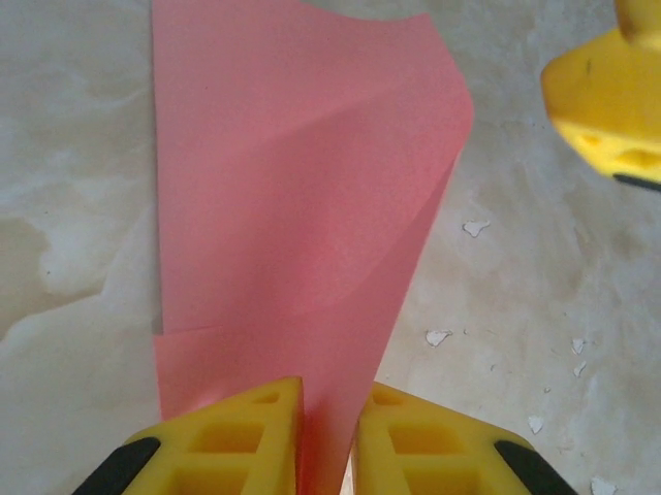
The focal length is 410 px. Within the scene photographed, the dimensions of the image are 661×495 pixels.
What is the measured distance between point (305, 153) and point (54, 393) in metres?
0.095

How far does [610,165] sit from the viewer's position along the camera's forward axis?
0.107 meters

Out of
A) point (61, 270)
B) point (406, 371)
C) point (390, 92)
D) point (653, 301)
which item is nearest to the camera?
point (61, 270)

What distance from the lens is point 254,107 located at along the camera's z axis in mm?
130

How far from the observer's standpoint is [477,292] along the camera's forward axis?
15.7cm

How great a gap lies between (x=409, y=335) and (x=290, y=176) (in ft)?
0.214

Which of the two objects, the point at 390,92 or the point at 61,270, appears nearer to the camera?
the point at 61,270

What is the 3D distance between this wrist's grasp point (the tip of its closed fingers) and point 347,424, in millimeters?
16

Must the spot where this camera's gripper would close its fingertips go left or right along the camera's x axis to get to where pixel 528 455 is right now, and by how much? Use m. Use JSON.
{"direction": "right", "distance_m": 0.030}

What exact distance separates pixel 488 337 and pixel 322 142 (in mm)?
94

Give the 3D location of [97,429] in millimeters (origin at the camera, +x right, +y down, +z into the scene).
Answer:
(-50, 40, 89)

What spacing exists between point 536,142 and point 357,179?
12.3 cm

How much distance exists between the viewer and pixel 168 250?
107 millimetres

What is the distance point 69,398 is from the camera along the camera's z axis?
8.8cm

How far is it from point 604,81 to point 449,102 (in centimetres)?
9.1

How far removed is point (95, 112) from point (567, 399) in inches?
7.72

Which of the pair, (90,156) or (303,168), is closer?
(90,156)

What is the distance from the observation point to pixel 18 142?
97mm

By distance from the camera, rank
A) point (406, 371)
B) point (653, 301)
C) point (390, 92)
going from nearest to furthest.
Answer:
1. point (406, 371)
2. point (390, 92)
3. point (653, 301)

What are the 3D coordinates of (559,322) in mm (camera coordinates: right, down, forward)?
(103, 31, 175)

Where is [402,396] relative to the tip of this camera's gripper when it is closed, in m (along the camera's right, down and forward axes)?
(0.015, -0.006, -0.014)

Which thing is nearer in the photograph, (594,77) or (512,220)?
(594,77)

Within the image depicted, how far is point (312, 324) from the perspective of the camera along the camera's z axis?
11.8 centimetres

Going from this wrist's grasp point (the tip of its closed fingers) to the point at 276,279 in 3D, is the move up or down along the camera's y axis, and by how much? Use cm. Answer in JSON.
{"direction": "up", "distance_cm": 2.6}

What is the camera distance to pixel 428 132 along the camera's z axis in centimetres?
16.8

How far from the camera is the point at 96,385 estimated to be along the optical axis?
0.091 m

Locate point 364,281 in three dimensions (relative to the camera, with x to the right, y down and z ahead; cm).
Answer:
(1.3, 1.0, 13.3)
